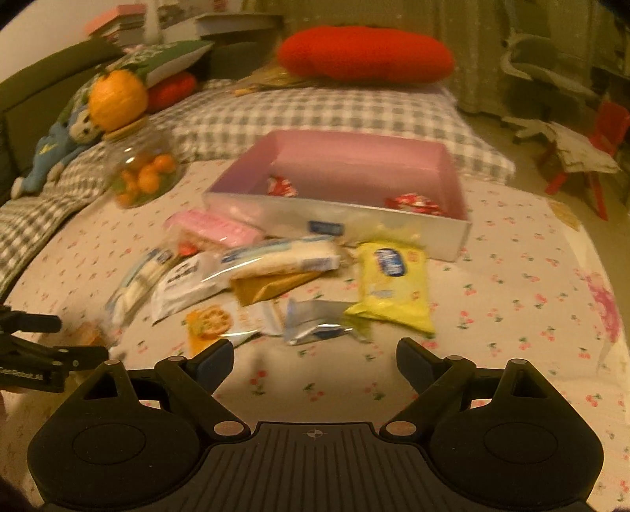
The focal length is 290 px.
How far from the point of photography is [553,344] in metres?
0.179

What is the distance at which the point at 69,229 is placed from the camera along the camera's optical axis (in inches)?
13.87

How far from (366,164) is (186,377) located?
15.12 inches

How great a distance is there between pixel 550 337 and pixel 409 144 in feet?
0.996

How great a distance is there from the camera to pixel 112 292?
26.6 centimetres

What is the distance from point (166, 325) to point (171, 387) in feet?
0.603

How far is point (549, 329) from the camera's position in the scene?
19.0 cm

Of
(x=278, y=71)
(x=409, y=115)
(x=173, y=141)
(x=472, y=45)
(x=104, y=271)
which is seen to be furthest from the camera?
(x=472, y=45)

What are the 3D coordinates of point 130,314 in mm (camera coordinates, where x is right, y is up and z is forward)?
(-179, -42, 241)

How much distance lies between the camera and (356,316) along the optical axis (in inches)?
8.16

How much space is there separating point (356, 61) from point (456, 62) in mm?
1594

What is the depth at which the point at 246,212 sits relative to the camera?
27.5cm

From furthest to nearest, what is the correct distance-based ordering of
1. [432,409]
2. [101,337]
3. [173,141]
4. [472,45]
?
[472,45]
[173,141]
[101,337]
[432,409]

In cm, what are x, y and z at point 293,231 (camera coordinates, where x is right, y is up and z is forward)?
(-2.1, 3.7, 27.7)

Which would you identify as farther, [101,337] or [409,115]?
[409,115]

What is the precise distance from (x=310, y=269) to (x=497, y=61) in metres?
2.039

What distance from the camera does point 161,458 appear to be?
0.138ft

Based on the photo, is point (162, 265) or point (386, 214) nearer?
point (386, 214)

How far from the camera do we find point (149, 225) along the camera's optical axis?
347 millimetres

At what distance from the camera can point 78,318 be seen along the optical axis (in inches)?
9.53

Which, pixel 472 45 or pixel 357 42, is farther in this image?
pixel 472 45

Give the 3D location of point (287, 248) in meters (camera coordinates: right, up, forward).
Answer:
(-0.023, 0.018, 0.229)

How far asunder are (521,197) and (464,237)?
0.204 meters
